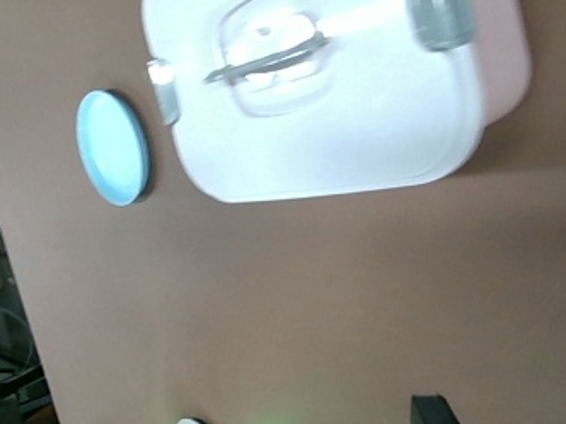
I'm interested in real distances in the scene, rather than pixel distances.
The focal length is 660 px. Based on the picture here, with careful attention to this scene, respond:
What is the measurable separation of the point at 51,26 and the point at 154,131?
1.025 ft

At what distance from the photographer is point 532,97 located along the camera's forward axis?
54.4 cm

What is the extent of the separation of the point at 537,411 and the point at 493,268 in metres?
0.142

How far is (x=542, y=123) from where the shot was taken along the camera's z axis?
0.545 m

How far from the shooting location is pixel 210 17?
0.563 metres

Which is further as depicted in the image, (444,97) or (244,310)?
(244,310)

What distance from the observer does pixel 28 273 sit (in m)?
1.504

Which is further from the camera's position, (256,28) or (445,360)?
(445,360)

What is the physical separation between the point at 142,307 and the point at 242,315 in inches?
11.14

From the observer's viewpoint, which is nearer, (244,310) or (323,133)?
(323,133)

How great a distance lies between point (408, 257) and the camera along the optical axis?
690 millimetres

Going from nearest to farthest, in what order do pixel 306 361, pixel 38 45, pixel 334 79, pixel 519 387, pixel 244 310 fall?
pixel 334 79, pixel 519 387, pixel 306 361, pixel 244 310, pixel 38 45

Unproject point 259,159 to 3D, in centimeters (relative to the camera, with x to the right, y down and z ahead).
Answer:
(-2.0, -4.6, 57.2)

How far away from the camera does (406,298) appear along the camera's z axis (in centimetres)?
70.8

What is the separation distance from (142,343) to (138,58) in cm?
52.3

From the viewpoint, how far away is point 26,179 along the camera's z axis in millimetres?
1357

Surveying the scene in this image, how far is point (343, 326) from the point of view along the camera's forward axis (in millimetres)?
791

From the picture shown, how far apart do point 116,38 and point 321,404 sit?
0.591 m

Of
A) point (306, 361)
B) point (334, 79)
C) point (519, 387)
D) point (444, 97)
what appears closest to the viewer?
point (444, 97)

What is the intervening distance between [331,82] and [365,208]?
0.804 ft

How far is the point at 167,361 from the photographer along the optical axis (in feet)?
3.727

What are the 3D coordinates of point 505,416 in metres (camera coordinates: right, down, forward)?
(0.217, 0.199, 0.665)

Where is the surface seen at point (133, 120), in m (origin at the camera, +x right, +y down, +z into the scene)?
(-0.222, -0.137, 0.966)
